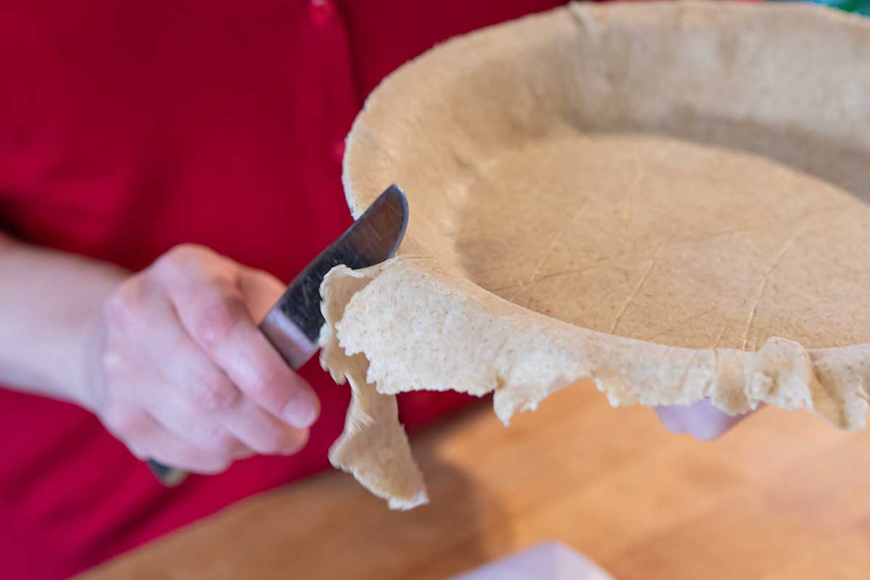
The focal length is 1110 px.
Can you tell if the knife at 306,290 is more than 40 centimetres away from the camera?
yes
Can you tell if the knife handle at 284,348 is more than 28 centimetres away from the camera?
yes
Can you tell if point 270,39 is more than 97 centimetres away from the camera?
no
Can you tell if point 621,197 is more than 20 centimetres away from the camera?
yes
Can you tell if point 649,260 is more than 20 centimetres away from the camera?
yes
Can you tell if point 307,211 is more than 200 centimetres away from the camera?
no
